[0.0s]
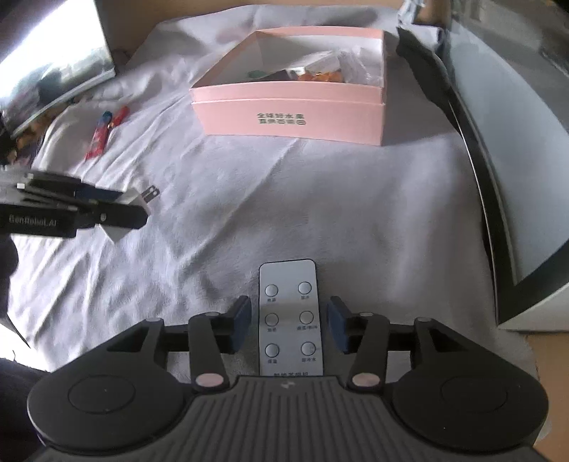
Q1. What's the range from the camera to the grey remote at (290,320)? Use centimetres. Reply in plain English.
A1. 15.6 cm.

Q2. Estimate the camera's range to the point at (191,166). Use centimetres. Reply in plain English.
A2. Roughly 26.3 cm from the viewpoint.

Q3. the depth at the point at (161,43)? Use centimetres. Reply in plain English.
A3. Its depth is about 34.9 cm.

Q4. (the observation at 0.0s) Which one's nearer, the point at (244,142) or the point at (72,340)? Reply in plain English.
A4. It's the point at (72,340).

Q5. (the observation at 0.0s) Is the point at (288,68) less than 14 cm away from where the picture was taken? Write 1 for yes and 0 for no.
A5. 0

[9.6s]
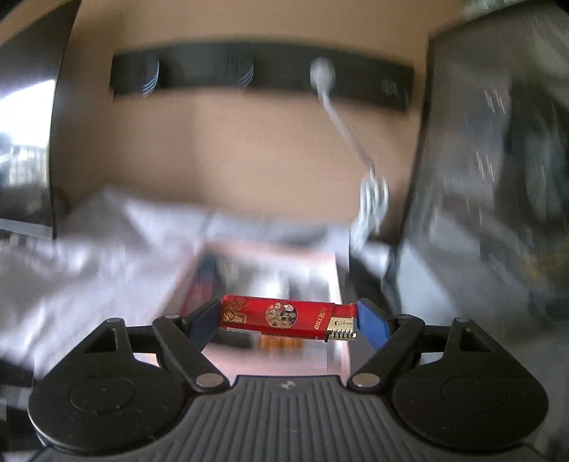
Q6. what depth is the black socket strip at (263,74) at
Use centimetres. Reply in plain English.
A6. It's about 33.0 cm away.

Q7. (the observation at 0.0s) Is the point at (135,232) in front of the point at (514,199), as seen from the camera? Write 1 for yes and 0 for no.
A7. 0

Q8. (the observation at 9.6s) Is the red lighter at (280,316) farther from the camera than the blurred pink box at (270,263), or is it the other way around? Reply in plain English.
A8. The blurred pink box lies farther out.

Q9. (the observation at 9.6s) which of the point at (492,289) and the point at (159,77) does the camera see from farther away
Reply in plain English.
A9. The farther one is the point at (159,77).

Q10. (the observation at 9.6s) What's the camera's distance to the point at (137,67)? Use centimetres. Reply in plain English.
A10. 29.7 cm.

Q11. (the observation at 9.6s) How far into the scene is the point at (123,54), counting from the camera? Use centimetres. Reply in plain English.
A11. Its depth is about 30.1 cm.

